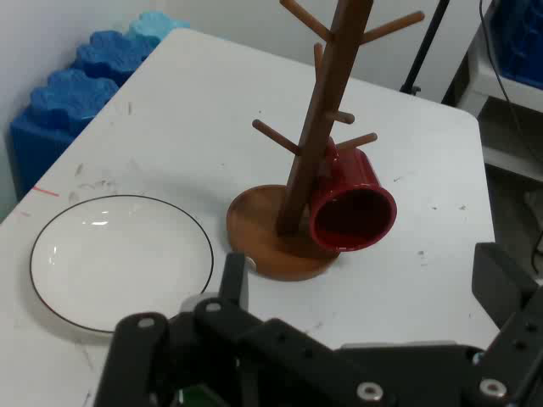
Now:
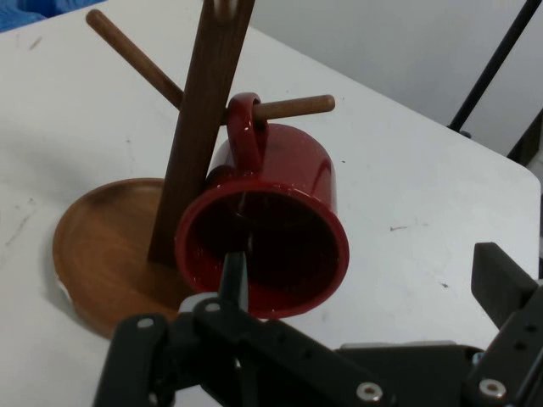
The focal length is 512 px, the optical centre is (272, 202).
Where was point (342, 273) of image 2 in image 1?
[392, 219]
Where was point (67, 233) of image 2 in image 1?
[233, 230]
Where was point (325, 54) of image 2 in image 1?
[292, 36]
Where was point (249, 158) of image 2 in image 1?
[339, 174]
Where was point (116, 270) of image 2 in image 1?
[265, 244]
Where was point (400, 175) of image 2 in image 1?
[389, 141]
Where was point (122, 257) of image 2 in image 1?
[264, 236]
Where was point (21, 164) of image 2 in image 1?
[177, 195]
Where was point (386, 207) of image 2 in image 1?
[386, 166]
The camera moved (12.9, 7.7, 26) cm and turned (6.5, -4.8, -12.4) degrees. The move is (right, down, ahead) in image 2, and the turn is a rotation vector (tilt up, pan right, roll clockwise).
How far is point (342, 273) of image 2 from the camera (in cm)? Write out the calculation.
Same point in image 1: (392, 219)
Lens distortion: small
Corrected for the turn = (392, 219) rotated by (-6.5, 4.8, 12.4) degrees = (427, 309)
Shift in x = 427 − 342 = 85 px
Pixels from centre = 427 − 272 = 155 px
Depth = (focal length × move right − pixels from centre × move ahead) ÷ shift = (512 × 12.9 − 155 × 26) ÷ 85 = (6604.8 − 4030) ÷ 85 = 2574.8 ÷ 85 = 30.3 cm
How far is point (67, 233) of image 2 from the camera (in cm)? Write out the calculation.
Same point in image 1: (233, 230)
Lens distortion: small
Corrected for the turn = (233, 230) rotated by (-6.5, 4.8, 12.4) degrees = (264, 284)
Shift in x = 264 − 67 = 197 px
Pixels from centre = 264 − 272 = -8 px
Depth = (focal length × move right − pixels from centre × move ahead) ÷ shift = (512 × 12.9 − (-8) × 26) ÷ 197 = (6604.8 − (-208)) ÷ 197 = 6812.8 ÷ 197 = 34.6 cm
